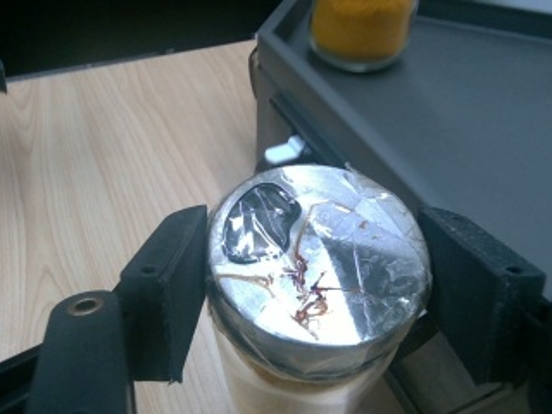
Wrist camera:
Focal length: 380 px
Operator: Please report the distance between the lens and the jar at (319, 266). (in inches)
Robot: Looks like 3.3 in.
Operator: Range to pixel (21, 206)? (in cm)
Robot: Roughly 35.3 cm from the viewpoint.
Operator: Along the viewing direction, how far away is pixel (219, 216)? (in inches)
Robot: Close to 3.7 in.
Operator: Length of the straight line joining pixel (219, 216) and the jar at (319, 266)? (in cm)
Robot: Somewhere around 2.8 cm.
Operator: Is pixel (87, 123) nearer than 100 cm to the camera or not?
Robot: Yes.
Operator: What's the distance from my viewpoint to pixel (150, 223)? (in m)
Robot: Depth: 0.344 m.
